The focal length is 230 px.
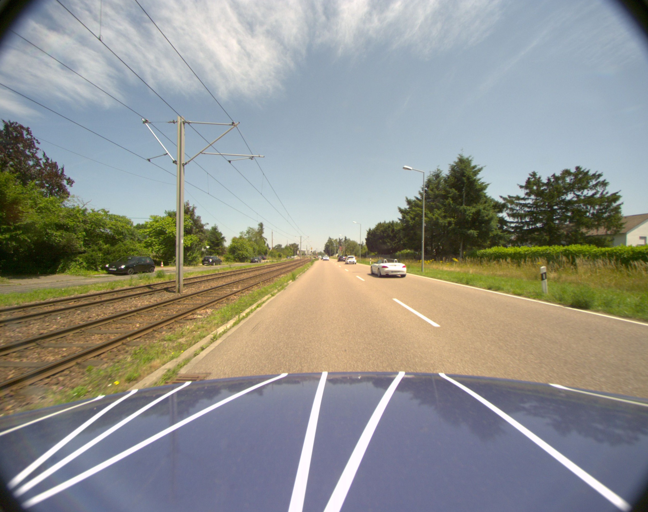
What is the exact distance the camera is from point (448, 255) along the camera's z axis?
3290 cm

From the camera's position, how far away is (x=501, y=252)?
2285 centimetres

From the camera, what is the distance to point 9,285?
11911 millimetres

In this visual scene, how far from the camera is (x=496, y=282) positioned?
11.4 meters

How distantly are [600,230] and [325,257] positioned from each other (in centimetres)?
5685

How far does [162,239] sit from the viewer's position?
27402mm

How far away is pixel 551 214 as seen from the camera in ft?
106

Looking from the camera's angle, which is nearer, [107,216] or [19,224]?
[19,224]

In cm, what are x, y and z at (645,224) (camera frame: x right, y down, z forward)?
(4993, -537, 3544)

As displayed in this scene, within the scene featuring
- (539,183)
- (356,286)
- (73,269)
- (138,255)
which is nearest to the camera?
(356,286)

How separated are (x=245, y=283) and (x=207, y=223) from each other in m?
21.8

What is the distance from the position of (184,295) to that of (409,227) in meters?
34.5

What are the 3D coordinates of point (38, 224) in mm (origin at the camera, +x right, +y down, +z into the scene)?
(-16454, -1975, 13069)

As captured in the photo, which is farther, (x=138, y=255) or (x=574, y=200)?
(x=574, y=200)

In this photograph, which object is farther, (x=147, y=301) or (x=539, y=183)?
(x=539, y=183)

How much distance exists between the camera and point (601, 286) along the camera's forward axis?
892 centimetres

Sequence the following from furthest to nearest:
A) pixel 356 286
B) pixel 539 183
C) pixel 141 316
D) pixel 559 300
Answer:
pixel 539 183 → pixel 356 286 → pixel 559 300 → pixel 141 316

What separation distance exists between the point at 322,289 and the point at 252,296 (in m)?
3.53

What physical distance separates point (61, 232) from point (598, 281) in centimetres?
2990

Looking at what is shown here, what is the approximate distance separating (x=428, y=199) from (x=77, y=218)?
4165 cm

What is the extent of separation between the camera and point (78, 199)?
18.3m

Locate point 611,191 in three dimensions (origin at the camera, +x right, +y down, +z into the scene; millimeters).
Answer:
(38747, -9021, 30851)

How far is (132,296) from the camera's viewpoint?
976 centimetres
